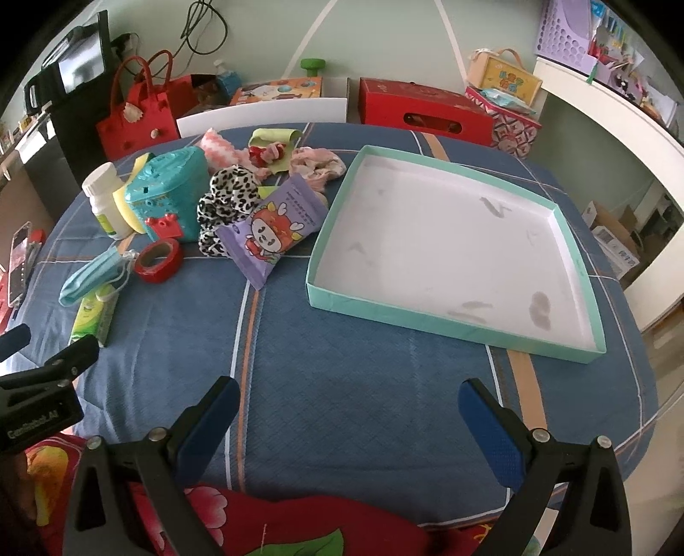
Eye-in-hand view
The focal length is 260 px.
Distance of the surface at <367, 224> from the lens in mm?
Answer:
257 mm
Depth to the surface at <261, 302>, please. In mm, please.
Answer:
208 mm
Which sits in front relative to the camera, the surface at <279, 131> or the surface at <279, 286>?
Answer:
the surface at <279, 286>
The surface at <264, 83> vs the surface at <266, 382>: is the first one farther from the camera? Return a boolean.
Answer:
true
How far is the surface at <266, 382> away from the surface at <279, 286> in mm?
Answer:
82 mm
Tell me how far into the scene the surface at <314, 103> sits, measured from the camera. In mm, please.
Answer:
429 mm
